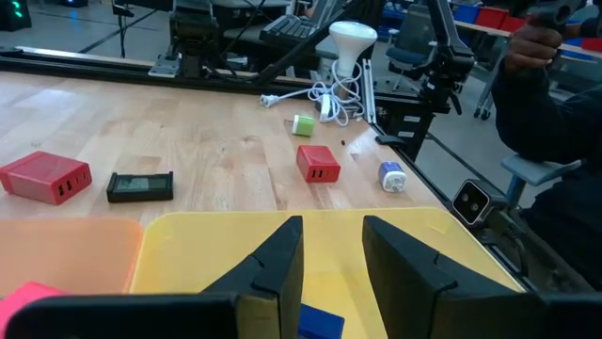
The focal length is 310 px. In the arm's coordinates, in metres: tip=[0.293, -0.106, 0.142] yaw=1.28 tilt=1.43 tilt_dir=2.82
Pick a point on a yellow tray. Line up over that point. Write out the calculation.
Yellow tray: at (198, 244)
Going straight down, the gripper lands: below the image
Gap right in the image: about -0.073 m
Gap up in the image: about 0.089 m
Image right, in the arm's axes = (cos(yaw), sin(yaw)) = (cos(1.28), sin(1.28)) = (0.287, 0.958)
Image up, in the arm's axes = (-sin(yaw), cos(yaw)) = (-0.958, 0.287)
Move = gap right * image right + gap up * image up = -0.073 * (0.287, 0.958) + 0.089 * (-0.958, 0.287) = (-0.106, -0.044) m
Target = tip + move = (0.293, -0.106) + (-0.106, -0.044) = (0.187, -0.150) m
Distance to move = sqrt((-0.106)^2 + (-0.044)^2) = 0.115 m
Lined up before moving (within 0.02 m)? 0.115 >= 0.02, so no
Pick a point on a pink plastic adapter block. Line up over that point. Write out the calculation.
Pink plastic adapter block: at (47, 177)
Going straight down, the gripper lands: below the image
Gap right in the image: about -0.238 m
Gap up in the image: about 0.163 m
Image right, in the arm's axes = (cos(yaw), sin(yaw)) = (cos(1.28), sin(1.28)) = (0.287, 0.958)
Image up, in the arm's axes = (-sin(yaw), cos(yaw)) = (-0.958, 0.287)
Move = gap right * image right + gap up * image up = -0.238 * (0.287, 0.958) + 0.163 * (-0.958, 0.287) = (-0.224, -0.181) m
Target = tip + move = (0.293, -0.106) + (-0.224, -0.181) = (0.069, -0.287) m
Distance to move = sqrt((-0.224)^2 + (-0.181)^2) = 0.288 m
Lined up before moving (within 0.02 m)? 0.288 >= 0.02, so no
